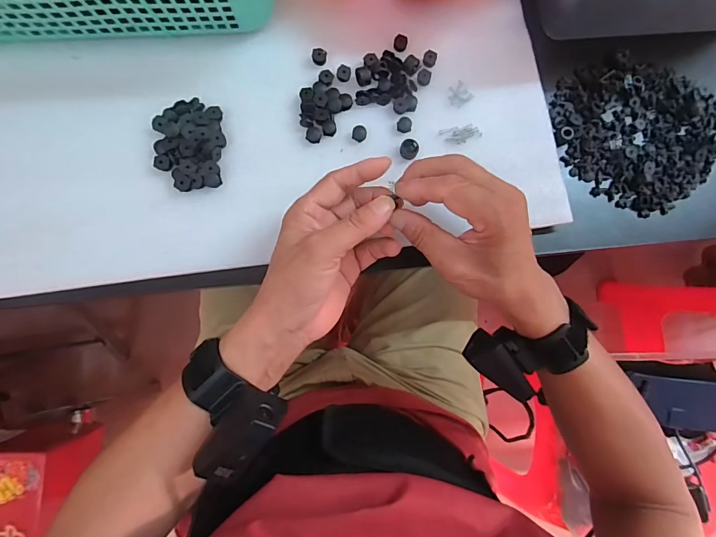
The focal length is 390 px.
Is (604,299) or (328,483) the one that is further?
(604,299)

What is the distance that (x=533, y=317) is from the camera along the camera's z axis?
28.5 centimetres

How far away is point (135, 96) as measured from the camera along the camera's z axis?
0.349 meters

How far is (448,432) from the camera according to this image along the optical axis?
450mm

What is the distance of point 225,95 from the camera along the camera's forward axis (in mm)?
354

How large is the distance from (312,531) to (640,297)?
1.052 m

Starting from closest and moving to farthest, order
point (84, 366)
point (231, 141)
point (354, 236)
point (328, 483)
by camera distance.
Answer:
1. point (354, 236)
2. point (328, 483)
3. point (231, 141)
4. point (84, 366)

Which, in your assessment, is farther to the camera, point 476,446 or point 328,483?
point 476,446

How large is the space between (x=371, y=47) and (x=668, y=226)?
1.151 ft

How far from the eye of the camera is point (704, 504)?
1.921 ft

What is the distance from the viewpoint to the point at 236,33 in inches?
14.00

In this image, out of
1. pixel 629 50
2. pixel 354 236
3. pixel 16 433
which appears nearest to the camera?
pixel 354 236

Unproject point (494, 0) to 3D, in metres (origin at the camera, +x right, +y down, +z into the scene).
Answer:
(0.140, -0.272, 0.378)

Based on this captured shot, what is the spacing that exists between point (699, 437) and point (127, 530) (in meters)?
0.789

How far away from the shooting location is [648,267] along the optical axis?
3.617 feet

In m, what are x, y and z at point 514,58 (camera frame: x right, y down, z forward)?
(0.159, -0.211, 0.375)

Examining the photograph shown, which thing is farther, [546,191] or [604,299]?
[604,299]

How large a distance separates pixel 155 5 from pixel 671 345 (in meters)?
1.560

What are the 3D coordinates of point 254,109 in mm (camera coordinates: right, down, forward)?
(-93, -145, 355)

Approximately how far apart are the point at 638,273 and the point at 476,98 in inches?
42.08

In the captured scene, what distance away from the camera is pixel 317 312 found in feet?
0.941

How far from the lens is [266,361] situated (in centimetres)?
29.0

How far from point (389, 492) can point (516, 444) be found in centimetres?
52.8
